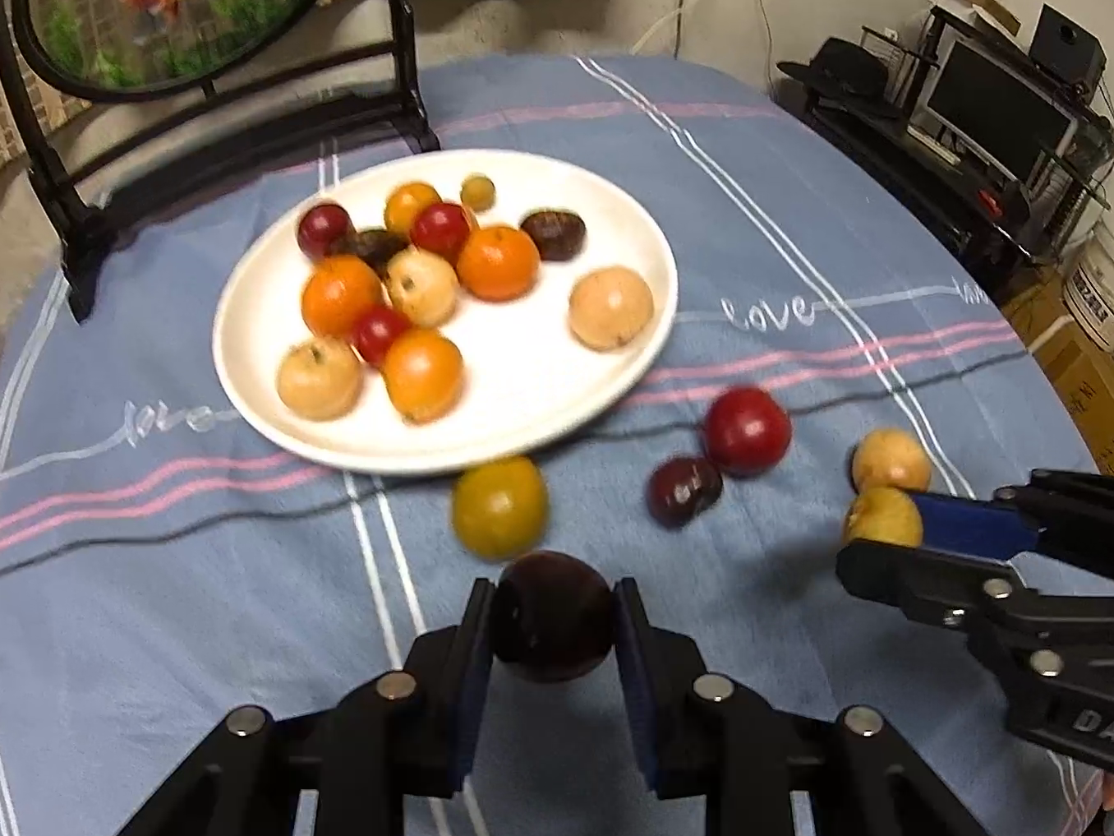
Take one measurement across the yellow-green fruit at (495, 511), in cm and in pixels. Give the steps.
True span: about 3.9 cm
Opposite edges: (452, 526), (548, 495)
Span in the image = sqrt((548 - 452)^2 + (526 - 495)^2) = 101 px
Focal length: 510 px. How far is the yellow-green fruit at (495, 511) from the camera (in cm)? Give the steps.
Distance = focal length * true span / span in the image = 510 * 3.9 / 101 = 19.7 cm
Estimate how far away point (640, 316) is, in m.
0.23
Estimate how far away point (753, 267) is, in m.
0.30
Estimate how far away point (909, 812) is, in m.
0.04
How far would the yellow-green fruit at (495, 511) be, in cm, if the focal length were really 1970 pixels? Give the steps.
Distance = focal length * true span / span in the image = 1970 * 3.9 / 101 = 76.1 cm
